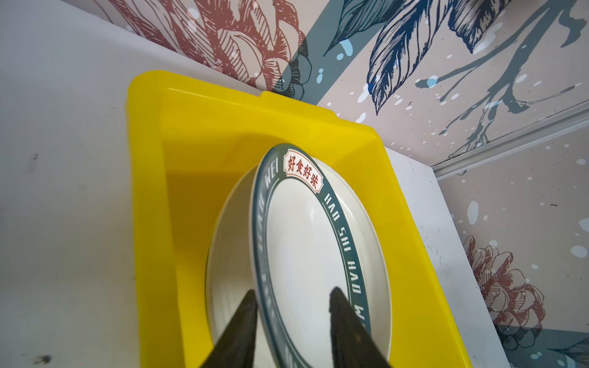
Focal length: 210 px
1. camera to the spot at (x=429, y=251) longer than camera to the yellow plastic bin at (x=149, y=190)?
yes
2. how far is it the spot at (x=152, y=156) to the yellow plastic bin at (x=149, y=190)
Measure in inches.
0.6 inches
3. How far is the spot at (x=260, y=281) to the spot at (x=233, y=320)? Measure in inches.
0.7 inches
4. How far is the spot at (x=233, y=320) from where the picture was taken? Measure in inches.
2.9 inches
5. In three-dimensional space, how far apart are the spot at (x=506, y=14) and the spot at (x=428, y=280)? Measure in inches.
14.0 inches
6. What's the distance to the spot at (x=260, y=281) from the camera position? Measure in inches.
3.5 inches
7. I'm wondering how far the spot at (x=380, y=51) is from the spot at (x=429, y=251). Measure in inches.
15.3 inches
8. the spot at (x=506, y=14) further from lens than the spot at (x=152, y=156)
yes
